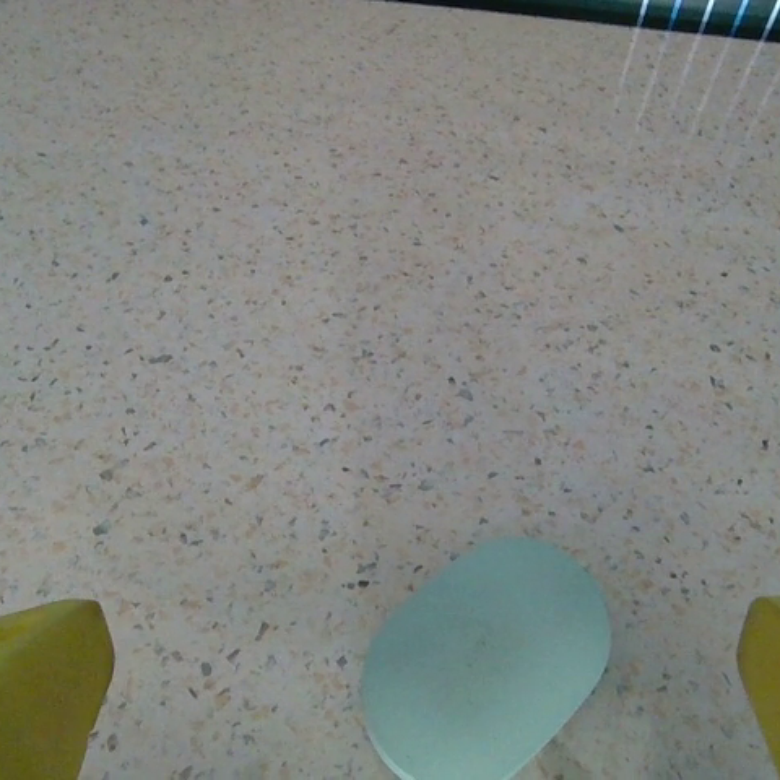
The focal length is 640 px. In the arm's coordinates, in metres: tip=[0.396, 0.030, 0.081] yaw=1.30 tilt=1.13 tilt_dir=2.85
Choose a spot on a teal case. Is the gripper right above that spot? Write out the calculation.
Teal case: pixel (489, 658)
Where the gripper would land: (412, 706)
Gap right in the image ≈ 0.016 m
Gap up in the image ≈ 0.010 m
Image right, in the arm's axes = (cos(yaw), sin(yaw)) = (cos(1.30), sin(1.30)) = (0.267, 0.964)
Image up, in the arm's axes = (-sin(yaw), cos(yaw)) = (-0.964, 0.267)
Move = gap right · image right + gap up · image up = 0.016 · (0.267, 0.964) + 0.010 · (-0.964, 0.267) = (-0.005, 0.018) m
Target = tip + move = (0.396, 0.030) + (-0.005, 0.018) = (0.391, 0.048) m
Distance to move = √((-0.005)² + 0.018²) = 0.019 m
Lined up (within 0.02 m)? 0.019 < 0.02, so yes
